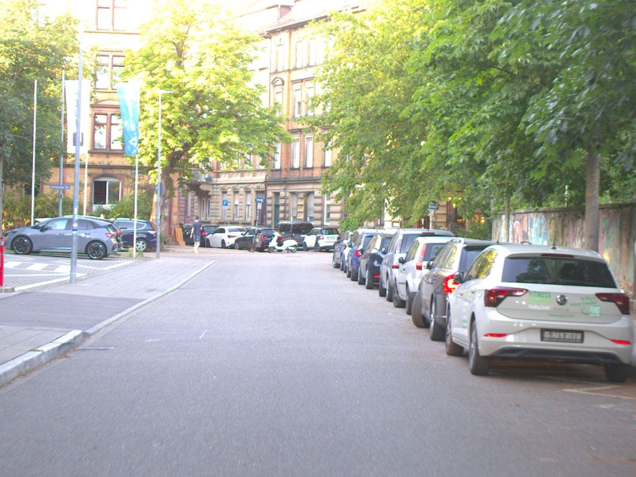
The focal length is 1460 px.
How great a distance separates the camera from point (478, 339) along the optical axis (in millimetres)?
16073

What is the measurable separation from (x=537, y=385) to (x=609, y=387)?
788 mm

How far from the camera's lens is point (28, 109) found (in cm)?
5812

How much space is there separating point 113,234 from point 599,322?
134ft

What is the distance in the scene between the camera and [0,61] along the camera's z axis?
5506 cm

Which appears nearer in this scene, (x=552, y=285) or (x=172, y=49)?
(x=552, y=285)

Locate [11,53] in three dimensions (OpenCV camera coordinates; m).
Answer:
(-13.09, -7.83, 61.90)

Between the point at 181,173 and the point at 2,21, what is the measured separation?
1751 cm

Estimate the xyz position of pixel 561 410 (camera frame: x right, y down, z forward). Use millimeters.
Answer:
(2099, 1473, 12602)

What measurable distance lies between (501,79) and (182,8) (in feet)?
168

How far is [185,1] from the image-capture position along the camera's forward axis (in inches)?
2978

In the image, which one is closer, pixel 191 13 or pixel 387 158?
pixel 387 158

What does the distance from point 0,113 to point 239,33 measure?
2203 cm

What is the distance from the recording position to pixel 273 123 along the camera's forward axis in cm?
7483

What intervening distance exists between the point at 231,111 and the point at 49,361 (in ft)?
194

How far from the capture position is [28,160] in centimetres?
6247

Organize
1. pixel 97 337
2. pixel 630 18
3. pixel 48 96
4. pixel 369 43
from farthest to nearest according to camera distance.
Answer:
pixel 48 96, pixel 369 43, pixel 97 337, pixel 630 18

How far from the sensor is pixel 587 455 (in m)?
10.1

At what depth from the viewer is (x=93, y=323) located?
21.7 m

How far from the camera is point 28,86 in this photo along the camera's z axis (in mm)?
64494

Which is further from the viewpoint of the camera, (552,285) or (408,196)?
(408,196)

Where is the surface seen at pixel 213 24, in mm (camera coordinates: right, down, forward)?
(-5331, -10853, 74282)

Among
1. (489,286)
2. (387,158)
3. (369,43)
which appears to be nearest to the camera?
(489,286)
